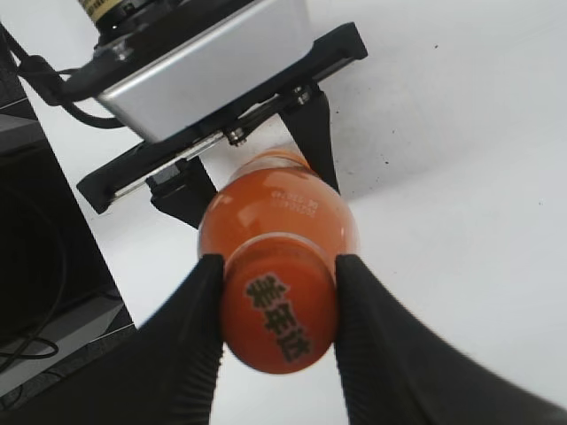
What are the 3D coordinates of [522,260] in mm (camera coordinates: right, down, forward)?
(182, 49, 337)

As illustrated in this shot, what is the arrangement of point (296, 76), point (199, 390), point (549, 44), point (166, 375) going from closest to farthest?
1. point (166, 375)
2. point (199, 390)
3. point (296, 76)
4. point (549, 44)

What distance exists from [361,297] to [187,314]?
3.6 centimetres

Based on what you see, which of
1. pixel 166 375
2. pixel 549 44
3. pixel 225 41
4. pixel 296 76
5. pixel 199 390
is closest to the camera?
pixel 166 375

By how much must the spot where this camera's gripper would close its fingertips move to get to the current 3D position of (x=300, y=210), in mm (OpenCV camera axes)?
(7, -21, 33)

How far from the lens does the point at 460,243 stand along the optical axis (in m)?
0.335

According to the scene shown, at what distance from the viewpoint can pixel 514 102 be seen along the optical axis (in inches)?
12.73

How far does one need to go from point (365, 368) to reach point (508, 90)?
0.298 m

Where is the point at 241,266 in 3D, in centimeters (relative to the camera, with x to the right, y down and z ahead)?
(-1.1, 1.7, 10.8)

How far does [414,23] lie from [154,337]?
31.6 cm

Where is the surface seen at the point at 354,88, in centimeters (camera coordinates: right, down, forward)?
(5.2, -8.2, 33.0)

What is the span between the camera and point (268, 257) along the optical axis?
10.7 centimetres

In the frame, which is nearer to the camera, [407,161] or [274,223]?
[274,223]

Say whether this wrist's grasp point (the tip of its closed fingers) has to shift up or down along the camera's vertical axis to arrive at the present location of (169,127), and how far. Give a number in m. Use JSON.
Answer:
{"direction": "up", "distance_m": 0.049}

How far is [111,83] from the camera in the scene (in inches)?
5.39

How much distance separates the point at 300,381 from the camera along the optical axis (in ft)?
1.131

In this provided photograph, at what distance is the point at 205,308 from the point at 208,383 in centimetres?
2.0

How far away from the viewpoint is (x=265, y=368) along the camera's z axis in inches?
4.14

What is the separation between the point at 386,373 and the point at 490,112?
0.983 ft

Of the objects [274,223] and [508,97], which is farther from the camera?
[508,97]

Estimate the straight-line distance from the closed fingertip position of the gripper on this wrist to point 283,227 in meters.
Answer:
0.027

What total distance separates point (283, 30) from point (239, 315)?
0.089 meters

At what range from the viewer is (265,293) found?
104 mm

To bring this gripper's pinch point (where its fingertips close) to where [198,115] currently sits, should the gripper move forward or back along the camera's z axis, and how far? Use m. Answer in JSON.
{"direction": "forward", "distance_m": 0.026}

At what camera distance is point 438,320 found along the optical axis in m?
0.343

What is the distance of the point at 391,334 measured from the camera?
0.262 feet

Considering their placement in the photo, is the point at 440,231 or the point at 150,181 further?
the point at 440,231
